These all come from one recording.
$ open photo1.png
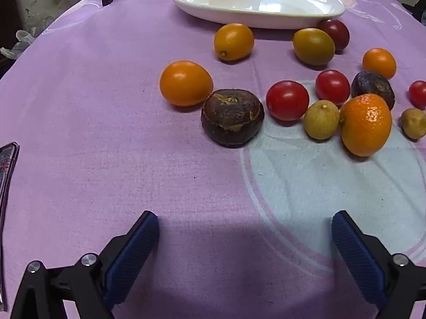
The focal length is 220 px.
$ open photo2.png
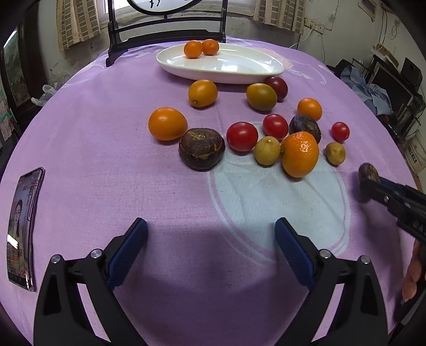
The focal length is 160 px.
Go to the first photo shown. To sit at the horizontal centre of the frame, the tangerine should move left.
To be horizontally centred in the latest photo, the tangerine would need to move left.
